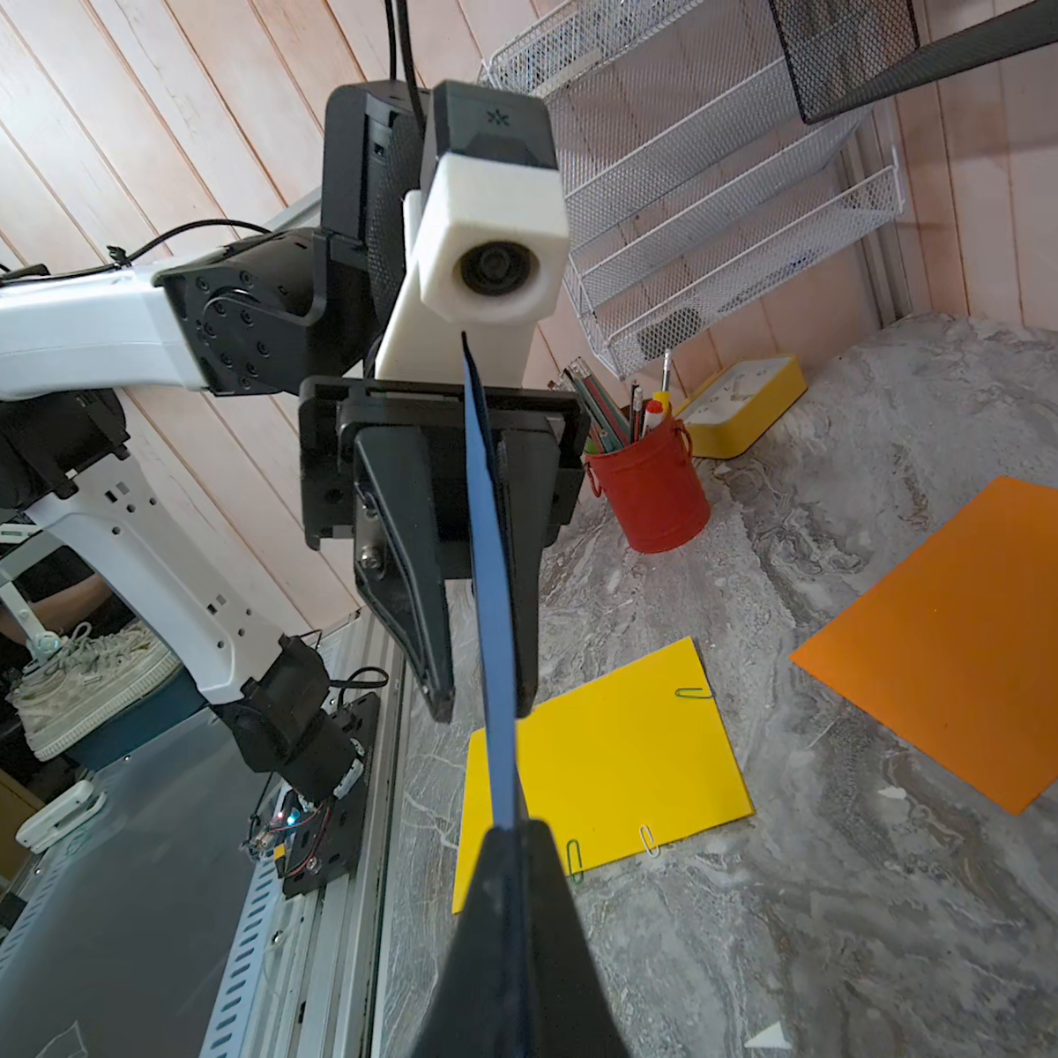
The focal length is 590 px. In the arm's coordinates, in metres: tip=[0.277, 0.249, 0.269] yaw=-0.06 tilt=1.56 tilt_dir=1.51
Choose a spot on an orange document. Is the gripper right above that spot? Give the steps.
Orange document: pixel (1057, 597)
Going straight down, the gripper lands: below the image
Gap right in the image ≈ 0.232 m
Gap up in the image ≈ 0.239 m
Image right, in the arm's axes = (cos(yaw), sin(yaw)) = (cos(-0.06), sin(-0.06)) = (0.998, -0.060)
Image up, in the arm's axes = (-sin(yaw), cos(yaw)) = (0.060, 0.998)
Move = gap right × image right + gap up × image up = 0.232 × (0.998, -0.060) + 0.239 × (0.060, 0.998) = (0.246, 0.225) m
New position = tip + move = (0.277, 0.249) + (0.246, 0.225) = (0.523, 0.474) m
Distance to move = √(0.246² + 0.225²) = 0.333 m
Lined up (within 0.02 m)? 0.333 ≥ 0.02, so no
